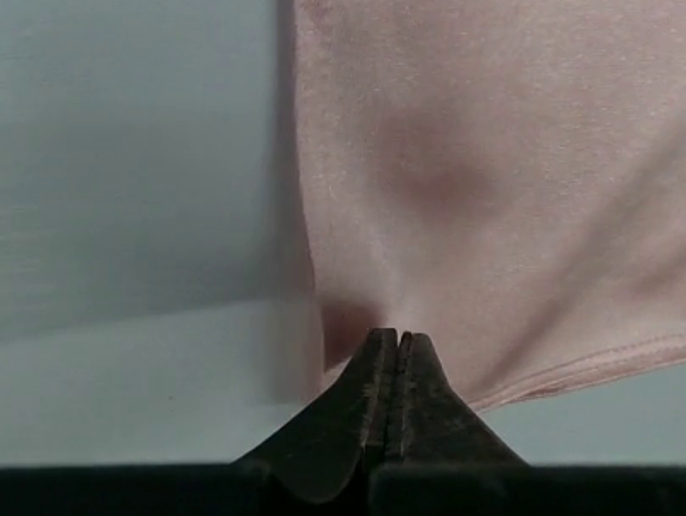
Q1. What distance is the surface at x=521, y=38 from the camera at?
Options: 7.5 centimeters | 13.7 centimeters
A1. 13.7 centimeters

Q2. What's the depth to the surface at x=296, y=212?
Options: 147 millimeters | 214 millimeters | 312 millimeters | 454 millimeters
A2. 147 millimeters

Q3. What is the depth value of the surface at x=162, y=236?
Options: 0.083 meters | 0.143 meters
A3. 0.143 meters

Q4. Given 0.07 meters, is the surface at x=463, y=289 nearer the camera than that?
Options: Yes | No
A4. No

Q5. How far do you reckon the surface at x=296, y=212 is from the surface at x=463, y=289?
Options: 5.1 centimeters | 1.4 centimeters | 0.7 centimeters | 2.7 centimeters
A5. 5.1 centimeters

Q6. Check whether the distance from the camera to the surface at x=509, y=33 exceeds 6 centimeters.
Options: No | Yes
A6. Yes

